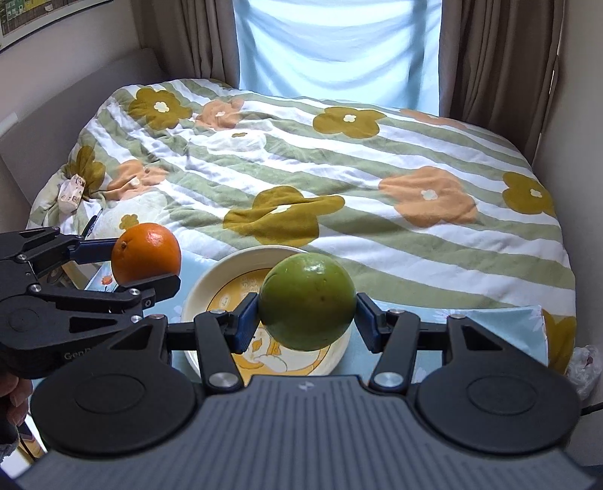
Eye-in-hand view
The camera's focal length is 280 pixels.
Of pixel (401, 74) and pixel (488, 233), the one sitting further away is pixel (401, 74).
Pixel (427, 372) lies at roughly 26.2 centimeters from the camera.
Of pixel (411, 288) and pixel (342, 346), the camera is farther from pixel (411, 288).
